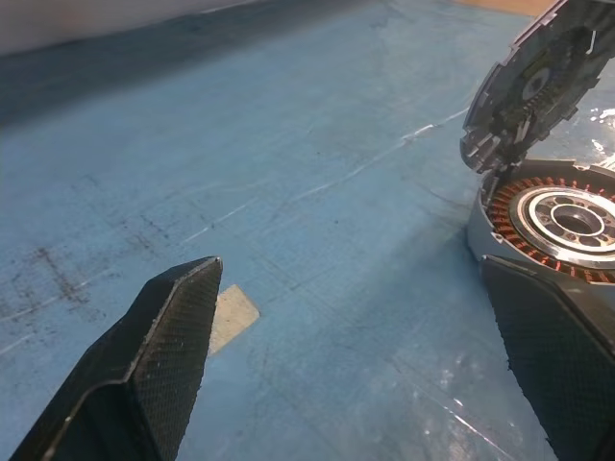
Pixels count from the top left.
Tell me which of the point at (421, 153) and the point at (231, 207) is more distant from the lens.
The point at (421, 153)
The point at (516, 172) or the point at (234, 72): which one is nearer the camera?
The point at (516, 172)
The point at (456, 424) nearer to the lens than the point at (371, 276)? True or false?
True
